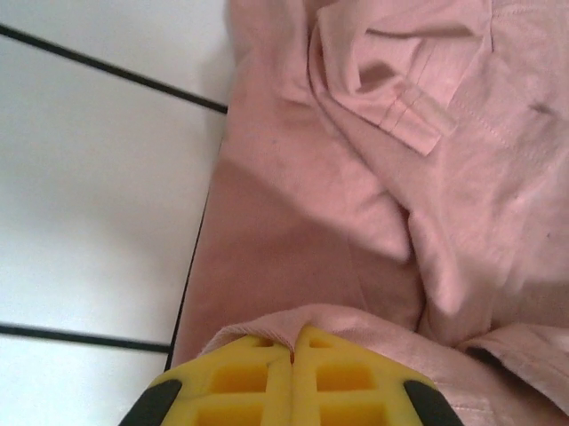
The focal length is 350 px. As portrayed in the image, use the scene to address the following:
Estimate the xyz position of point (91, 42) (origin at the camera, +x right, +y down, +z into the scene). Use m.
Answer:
(-0.073, -0.066, 0.132)

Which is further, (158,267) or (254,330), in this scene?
(158,267)

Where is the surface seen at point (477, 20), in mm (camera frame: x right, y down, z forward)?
(105, -105, 188)

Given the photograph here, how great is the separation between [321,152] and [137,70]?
8.2 cm

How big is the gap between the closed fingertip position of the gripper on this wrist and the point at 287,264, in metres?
0.056

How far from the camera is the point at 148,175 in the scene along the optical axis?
0.137 meters

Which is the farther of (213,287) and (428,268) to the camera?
(428,268)

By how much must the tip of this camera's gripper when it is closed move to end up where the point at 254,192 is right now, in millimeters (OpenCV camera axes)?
(-13, -44, 53)

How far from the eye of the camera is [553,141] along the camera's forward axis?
198 mm

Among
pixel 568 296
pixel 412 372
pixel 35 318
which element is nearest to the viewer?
pixel 412 372

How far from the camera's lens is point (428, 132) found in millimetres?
160

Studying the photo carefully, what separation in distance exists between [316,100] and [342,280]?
80 mm

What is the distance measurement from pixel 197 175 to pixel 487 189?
0.484ft

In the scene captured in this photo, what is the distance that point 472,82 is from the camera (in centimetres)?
18.8

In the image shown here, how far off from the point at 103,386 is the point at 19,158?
8.7cm

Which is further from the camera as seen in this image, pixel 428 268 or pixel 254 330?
pixel 428 268

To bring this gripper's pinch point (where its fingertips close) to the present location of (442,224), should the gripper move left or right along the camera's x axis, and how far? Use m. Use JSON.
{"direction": "right", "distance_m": 0.074}

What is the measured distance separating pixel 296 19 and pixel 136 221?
0.354 feet

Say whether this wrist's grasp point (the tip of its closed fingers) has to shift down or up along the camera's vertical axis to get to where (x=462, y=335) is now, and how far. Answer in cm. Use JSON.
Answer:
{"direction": "down", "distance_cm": 2.2}

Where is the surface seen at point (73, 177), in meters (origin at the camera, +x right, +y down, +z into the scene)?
(-0.077, -0.014, 0.128)

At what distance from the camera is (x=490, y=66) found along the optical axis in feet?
0.629

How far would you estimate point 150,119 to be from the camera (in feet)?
0.454

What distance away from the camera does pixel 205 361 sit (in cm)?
7.2

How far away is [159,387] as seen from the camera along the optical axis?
62 mm

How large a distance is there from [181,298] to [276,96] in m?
0.093

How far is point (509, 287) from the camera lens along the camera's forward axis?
184 mm

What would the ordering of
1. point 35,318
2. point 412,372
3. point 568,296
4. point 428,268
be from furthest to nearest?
point 568,296 → point 428,268 → point 35,318 → point 412,372
